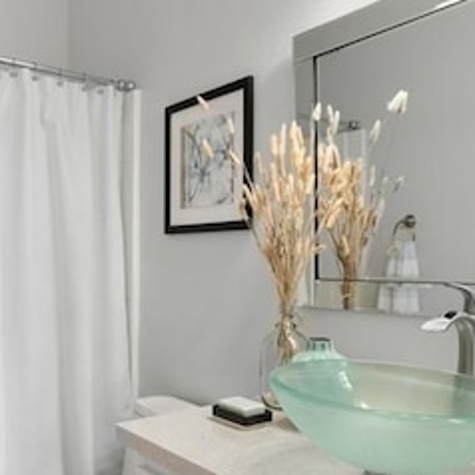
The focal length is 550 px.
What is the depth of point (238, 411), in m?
1.245
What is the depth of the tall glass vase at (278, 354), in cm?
139.1
